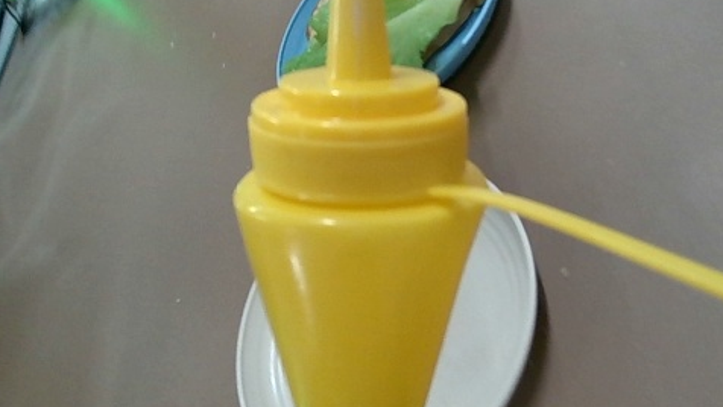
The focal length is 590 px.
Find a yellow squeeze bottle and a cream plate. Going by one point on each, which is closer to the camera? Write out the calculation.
Yellow squeeze bottle: at (357, 255), depth ≈ 9.4 cm
Cream plate: at (492, 319), depth ≈ 30.5 cm
Comparison: 9.4 < 30.5
Answer: yellow squeeze bottle
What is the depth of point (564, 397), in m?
0.279
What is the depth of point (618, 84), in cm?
33.5
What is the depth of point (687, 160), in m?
0.295
